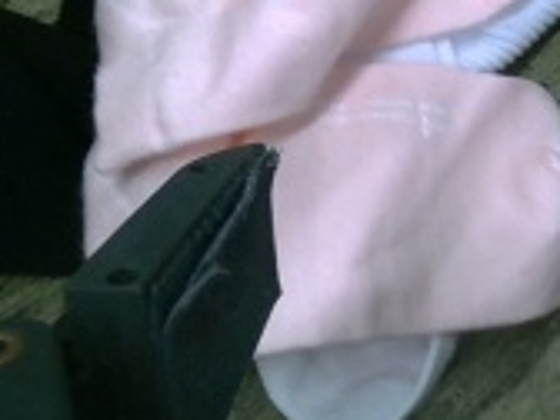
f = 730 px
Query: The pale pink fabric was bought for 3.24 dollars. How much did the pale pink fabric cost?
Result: The pale pink fabric cost 3.24 dollars.
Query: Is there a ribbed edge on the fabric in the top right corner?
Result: Yes
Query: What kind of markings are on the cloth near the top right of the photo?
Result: Thin white stitch-like lines
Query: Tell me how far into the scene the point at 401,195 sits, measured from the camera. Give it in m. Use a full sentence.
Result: The estimated depth of the point at 401,195 from the camera is 0.198 m.
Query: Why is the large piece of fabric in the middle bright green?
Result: It isn't green; it's pale pink
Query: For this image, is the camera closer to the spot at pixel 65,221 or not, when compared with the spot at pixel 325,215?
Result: no
